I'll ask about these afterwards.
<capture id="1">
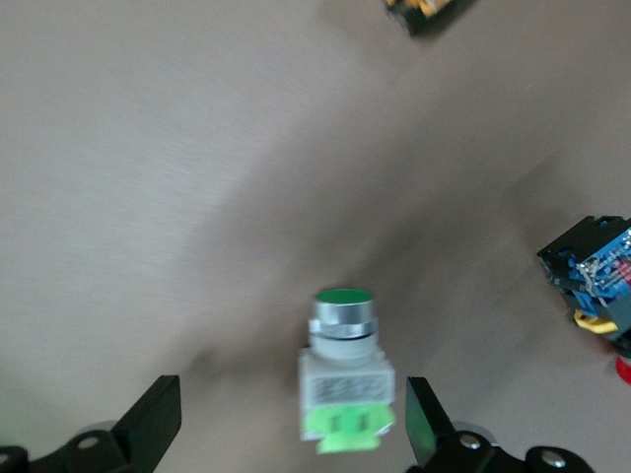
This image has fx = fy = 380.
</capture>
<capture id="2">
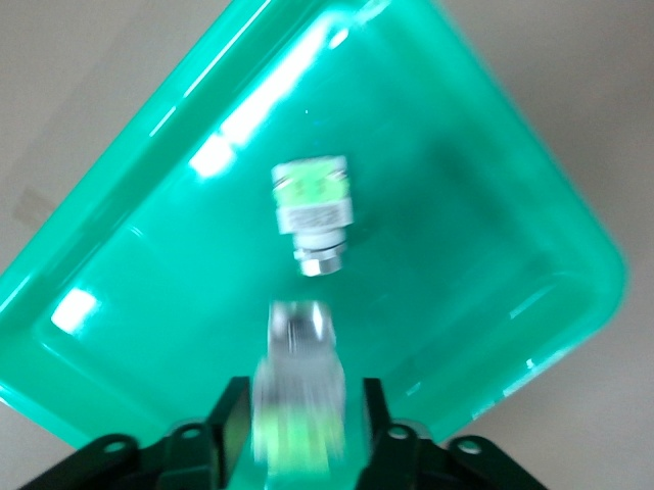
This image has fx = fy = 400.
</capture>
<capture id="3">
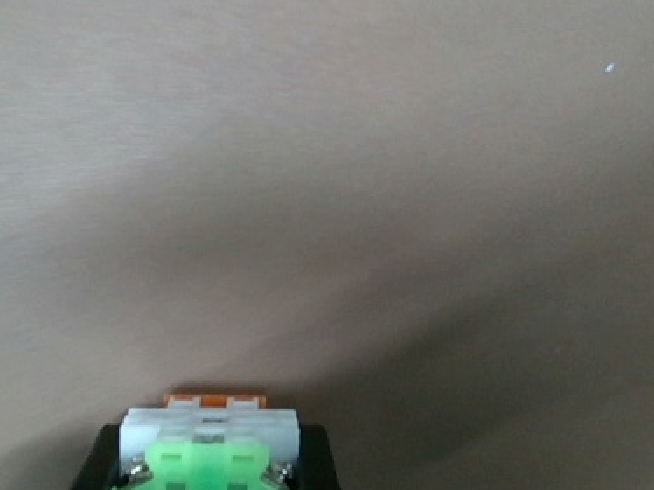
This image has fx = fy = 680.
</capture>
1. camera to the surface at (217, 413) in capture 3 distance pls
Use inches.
Around 6.2 inches.
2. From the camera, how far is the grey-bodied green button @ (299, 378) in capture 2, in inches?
Around 6.5 inches.
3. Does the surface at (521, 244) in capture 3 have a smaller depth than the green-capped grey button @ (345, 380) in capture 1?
No.
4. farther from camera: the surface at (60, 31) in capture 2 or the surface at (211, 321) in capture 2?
The surface at (211, 321) in capture 2.
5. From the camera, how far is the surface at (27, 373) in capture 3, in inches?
Around 6.4 inches.
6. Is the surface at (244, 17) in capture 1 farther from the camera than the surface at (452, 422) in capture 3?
No.
